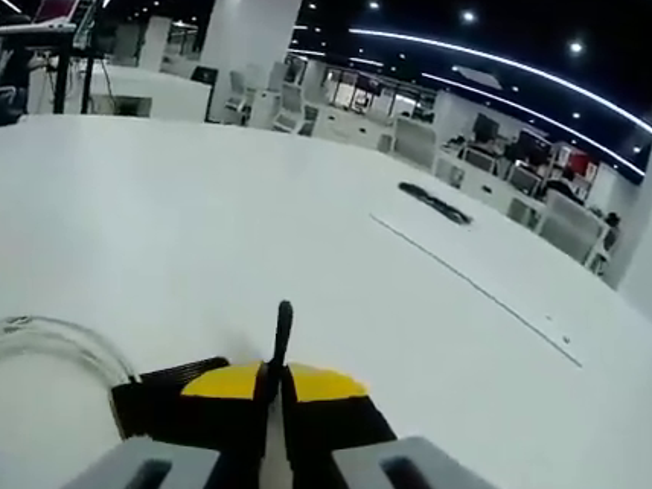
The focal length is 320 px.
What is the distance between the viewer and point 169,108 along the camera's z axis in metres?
1.713

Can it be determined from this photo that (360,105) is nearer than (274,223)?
No

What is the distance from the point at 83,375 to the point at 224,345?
0.216 feet

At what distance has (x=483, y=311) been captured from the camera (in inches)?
9.97

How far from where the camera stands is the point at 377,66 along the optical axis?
5.176 meters

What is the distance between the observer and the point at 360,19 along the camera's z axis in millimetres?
4517

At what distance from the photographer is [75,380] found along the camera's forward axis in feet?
0.283

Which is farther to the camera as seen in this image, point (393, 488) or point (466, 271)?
point (466, 271)

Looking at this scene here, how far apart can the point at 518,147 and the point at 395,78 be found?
2614 mm

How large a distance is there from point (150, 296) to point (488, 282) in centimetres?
31.4

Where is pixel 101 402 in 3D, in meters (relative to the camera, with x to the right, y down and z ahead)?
(-0.078, 0.060, 0.085)

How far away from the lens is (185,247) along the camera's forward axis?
0.639 ft

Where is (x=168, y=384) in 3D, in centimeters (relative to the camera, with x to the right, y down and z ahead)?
(-5.7, 5.4, 10.2)

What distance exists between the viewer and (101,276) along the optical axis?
5.53 inches

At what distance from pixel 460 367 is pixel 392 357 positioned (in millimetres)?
50

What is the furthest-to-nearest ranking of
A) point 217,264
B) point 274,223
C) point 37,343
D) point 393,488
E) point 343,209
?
point 343,209, point 274,223, point 217,264, point 37,343, point 393,488

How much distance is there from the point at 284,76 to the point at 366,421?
13.313 feet

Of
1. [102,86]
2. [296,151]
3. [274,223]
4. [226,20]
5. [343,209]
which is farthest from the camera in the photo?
[226,20]

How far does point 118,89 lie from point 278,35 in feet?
11.114

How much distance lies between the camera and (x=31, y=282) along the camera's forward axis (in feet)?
0.363

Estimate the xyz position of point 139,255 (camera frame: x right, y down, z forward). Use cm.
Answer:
(-11.0, 0.8, 16.9)

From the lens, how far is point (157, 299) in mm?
145

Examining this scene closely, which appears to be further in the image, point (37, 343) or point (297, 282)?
point (297, 282)
